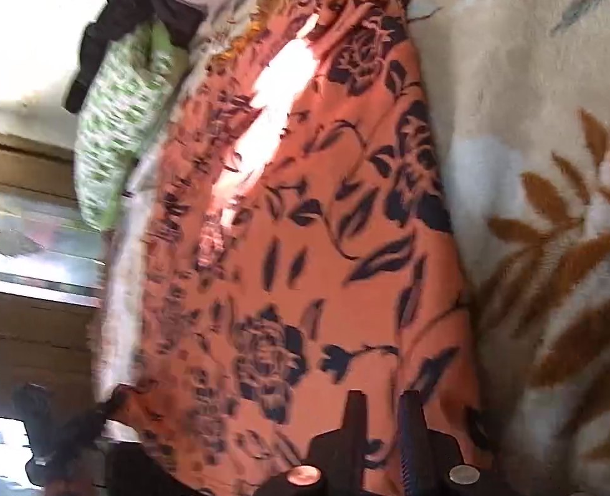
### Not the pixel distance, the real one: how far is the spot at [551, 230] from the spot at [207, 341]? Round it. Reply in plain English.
Measured in 3D, the distance from the spot at [551, 230] to the spot at [207, 341] is 25 centimetres.

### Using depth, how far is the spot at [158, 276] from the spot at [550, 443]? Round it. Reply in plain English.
The real-world distance between the spot at [158, 276] and the spot at [550, 443] is approximately 45 centimetres.

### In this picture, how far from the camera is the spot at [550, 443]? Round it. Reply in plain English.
The distance from the camera to the spot at [550, 443] is 9 centimetres.

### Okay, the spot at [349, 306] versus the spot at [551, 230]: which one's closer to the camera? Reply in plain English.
The nearer to the camera, of the spot at [349, 306] and the spot at [551, 230], is the spot at [551, 230].

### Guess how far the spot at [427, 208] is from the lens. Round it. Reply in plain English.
The distance between the camera and the spot at [427, 208] comes out to 14 centimetres.

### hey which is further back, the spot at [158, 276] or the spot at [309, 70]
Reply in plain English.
Of the pair the spot at [158, 276] and the spot at [309, 70], the one farther out is the spot at [158, 276].

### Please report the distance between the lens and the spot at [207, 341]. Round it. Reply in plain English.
The spot at [207, 341] is at a depth of 29 centimetres.

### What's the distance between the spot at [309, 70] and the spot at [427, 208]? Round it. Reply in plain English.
The real-world distance between the spot at [309, 70] and the spot at [427, 208] is approximately 18 centimetres.

